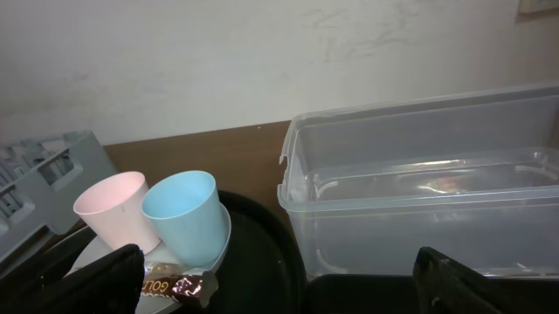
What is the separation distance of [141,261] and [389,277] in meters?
0.214

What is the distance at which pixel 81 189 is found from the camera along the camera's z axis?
46.2 cm

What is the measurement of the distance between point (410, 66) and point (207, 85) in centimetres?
41.7

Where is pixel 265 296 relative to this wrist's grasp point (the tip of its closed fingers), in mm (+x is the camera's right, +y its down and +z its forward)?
(-10, 97, 169)

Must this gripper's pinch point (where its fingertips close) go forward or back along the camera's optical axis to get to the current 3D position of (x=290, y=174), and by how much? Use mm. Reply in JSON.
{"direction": "forward", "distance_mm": 172}

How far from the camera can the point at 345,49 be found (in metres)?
0.547

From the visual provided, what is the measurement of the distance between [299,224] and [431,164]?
0.243 meters

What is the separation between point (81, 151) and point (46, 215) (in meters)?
0.115

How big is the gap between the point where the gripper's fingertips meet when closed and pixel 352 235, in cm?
15.9

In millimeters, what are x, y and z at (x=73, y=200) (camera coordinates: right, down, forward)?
(-322, 70, 445)

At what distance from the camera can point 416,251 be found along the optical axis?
0.233 metres

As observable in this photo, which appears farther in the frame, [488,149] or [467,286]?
[488,149]

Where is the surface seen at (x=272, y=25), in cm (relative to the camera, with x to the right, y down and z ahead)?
(-0.8, -24.9, 53.8)

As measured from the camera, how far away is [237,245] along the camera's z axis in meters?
0.325

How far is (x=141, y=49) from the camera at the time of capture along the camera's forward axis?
587 mm

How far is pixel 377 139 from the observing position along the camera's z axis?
1.211ft

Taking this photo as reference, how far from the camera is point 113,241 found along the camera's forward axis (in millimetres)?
314

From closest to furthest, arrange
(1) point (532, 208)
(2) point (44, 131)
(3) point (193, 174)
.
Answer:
(1) point (532, 208)
(3) point (193, 174)
(2) point (44, 131)

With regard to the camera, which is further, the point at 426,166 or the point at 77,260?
the point at 426,166

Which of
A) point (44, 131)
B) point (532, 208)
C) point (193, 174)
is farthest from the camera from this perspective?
point (44, 131)

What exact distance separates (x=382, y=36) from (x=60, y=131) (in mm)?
791

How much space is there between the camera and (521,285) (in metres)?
0.225

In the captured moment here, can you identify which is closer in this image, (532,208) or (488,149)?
(532,208)

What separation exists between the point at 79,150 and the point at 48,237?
5.62 inches

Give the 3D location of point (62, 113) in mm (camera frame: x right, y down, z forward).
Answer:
(-527, -104, 690)

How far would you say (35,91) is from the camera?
2.186 feet

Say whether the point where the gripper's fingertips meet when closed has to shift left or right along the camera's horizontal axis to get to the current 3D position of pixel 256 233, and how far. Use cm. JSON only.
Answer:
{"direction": "left", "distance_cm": 2.4}
